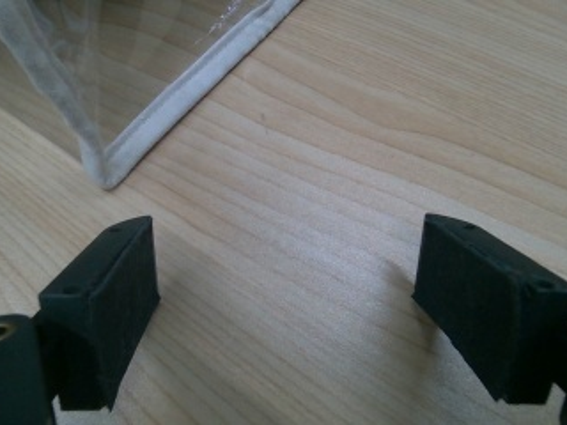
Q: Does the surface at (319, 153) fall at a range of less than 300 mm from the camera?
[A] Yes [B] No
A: A
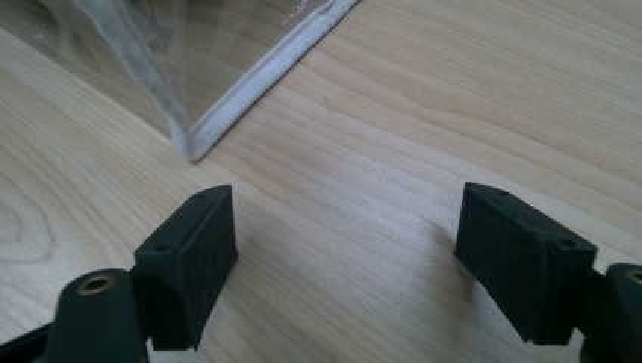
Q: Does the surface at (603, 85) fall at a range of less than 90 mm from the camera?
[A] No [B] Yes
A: A
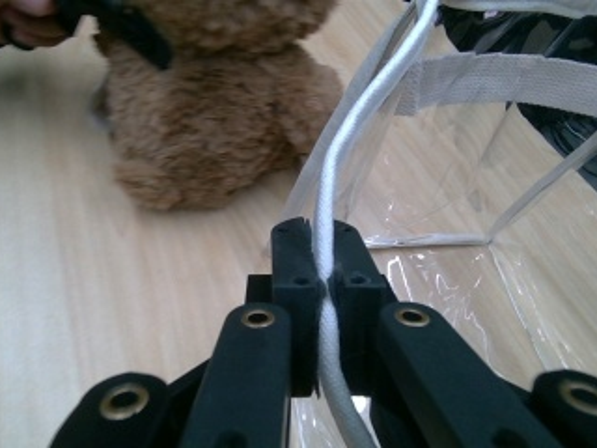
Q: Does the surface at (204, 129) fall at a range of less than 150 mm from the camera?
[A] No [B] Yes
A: A
